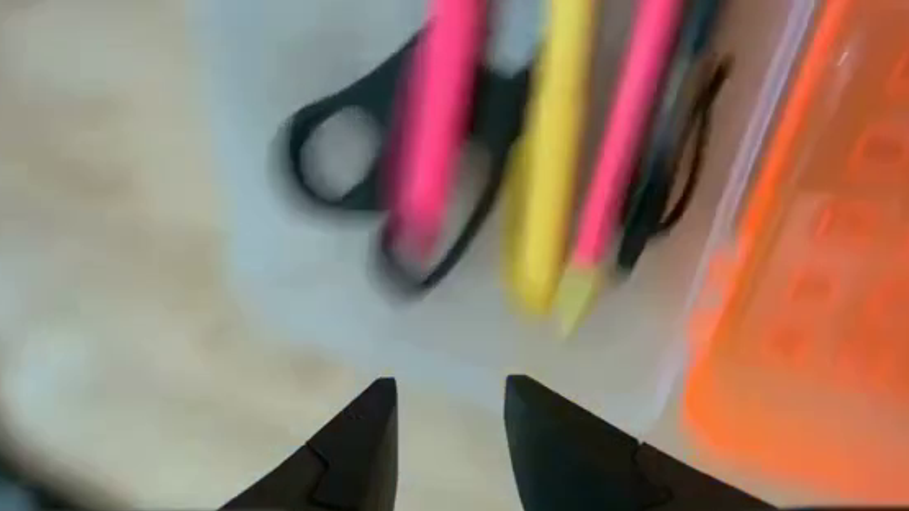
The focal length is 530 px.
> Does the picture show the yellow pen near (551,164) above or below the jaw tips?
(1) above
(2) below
(1)
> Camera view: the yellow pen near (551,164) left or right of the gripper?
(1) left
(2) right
(2)
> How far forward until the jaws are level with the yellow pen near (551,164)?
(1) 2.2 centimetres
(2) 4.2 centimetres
(2)
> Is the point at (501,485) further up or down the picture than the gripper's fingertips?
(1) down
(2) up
(1)
